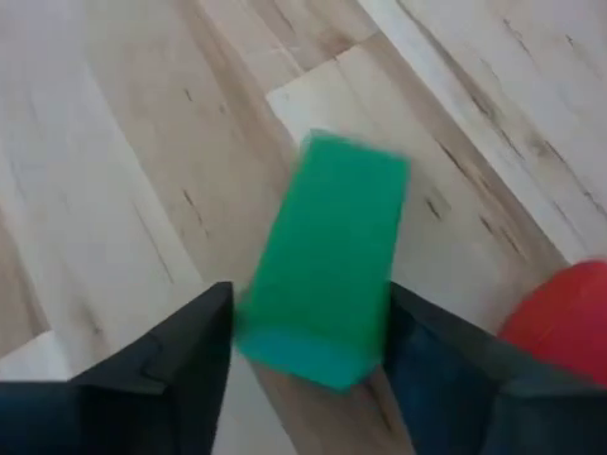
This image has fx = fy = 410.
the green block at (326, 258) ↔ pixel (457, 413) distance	4.0 cm
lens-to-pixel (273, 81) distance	12.7 cm
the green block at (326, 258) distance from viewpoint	9.6 cm
